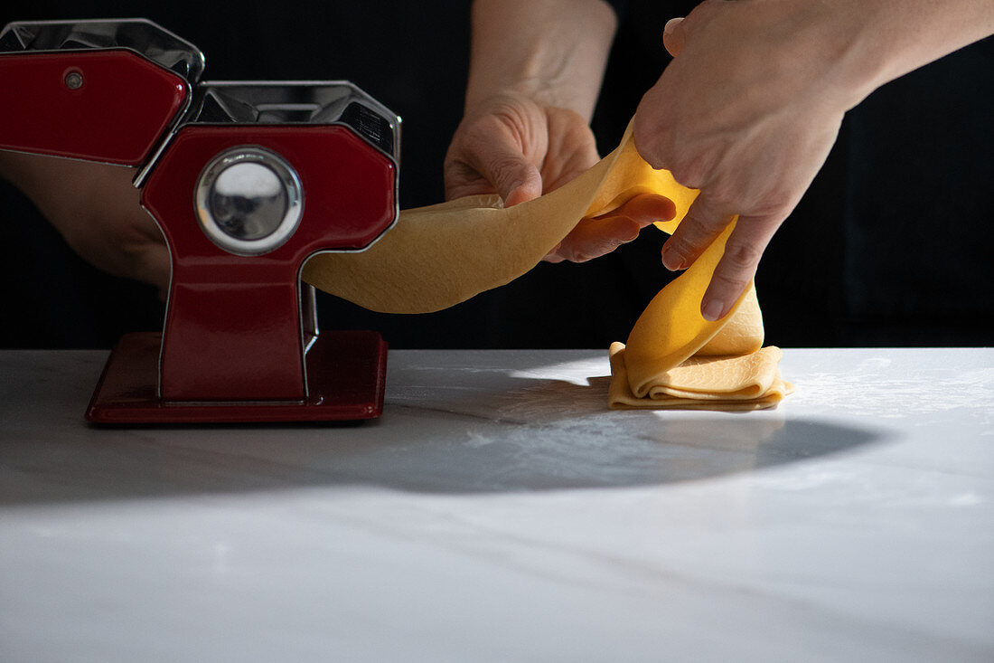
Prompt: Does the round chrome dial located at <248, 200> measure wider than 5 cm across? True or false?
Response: true

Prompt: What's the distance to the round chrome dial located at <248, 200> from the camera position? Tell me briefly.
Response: The camera is 89 cm from the round chrome dial located at <248, 200>.

